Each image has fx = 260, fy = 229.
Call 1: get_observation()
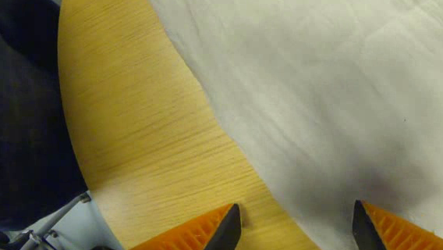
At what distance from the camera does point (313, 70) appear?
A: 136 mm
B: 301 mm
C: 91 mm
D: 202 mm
A
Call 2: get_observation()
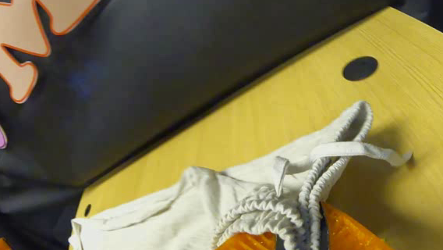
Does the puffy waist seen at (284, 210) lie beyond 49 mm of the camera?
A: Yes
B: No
A
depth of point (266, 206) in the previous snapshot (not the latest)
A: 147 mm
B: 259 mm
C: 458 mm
A
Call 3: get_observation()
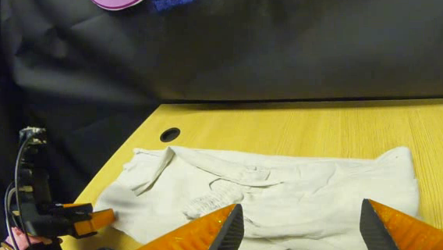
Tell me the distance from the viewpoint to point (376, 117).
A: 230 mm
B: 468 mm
B
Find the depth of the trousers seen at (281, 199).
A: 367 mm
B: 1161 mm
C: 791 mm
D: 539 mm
A
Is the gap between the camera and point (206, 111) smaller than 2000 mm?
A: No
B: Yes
B
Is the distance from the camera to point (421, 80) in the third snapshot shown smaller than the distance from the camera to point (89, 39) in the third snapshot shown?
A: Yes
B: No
A
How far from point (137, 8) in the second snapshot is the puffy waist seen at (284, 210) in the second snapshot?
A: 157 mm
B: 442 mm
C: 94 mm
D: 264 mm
B
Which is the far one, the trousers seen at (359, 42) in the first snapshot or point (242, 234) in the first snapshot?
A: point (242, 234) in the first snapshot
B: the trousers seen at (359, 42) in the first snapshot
A
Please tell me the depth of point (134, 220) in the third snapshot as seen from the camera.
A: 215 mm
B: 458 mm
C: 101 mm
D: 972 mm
B
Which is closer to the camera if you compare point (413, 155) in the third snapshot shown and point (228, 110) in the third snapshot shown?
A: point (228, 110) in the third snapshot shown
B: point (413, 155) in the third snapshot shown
B
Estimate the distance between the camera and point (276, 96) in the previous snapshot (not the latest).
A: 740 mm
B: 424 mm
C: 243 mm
B
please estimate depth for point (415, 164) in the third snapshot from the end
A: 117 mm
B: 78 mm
A
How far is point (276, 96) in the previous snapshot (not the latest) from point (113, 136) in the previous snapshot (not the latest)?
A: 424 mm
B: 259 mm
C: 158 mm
A
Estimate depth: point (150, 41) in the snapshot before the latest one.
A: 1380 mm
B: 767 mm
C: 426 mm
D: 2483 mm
C
